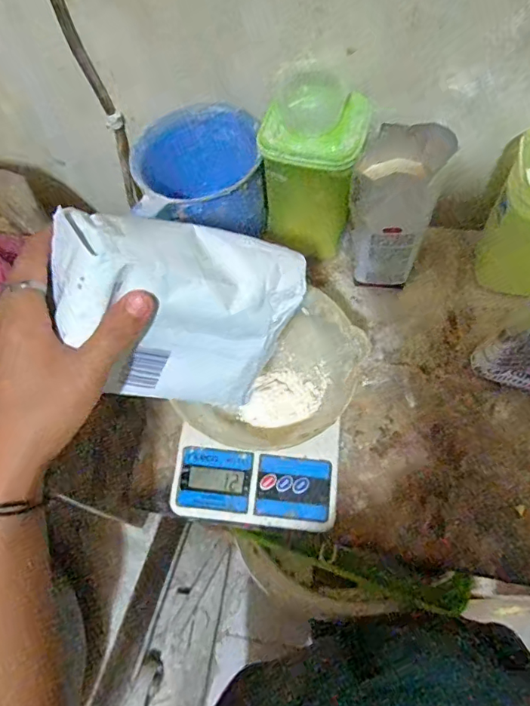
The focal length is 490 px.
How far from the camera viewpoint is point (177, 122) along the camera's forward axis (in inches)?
20.98

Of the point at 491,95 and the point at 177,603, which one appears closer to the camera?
the point at 491,95

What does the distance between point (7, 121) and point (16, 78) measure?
0.076 m

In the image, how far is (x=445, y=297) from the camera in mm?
547

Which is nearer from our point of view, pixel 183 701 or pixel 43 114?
pixel 43 114

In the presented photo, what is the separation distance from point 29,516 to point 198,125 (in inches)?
17.34

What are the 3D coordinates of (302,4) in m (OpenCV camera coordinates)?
(0.033, -0.304, 0.428)

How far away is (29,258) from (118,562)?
0.885m

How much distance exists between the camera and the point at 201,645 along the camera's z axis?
3.898 ft

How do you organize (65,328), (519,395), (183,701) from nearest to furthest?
(65,328), (519,395), (183,701)

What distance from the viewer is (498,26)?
423mm

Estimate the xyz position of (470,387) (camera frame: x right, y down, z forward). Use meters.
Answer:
(0.210, 0.035, 0.501)

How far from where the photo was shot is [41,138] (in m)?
0.640

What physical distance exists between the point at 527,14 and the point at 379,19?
0.121 meters

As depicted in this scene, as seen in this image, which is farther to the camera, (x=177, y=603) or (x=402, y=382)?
(x=177, y=603)

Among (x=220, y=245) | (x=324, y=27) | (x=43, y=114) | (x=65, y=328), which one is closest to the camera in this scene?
(x=65, y=328)

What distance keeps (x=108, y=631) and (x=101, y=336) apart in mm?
916

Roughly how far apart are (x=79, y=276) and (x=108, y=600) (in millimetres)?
932

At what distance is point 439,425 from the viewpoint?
19.37 inches

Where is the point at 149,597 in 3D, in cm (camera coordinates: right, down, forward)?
(-28.7, 60.6, 121.3)

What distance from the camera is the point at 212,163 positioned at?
56.5 centimetres

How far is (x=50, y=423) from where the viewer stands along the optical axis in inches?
10.37

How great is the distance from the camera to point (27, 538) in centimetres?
26.8
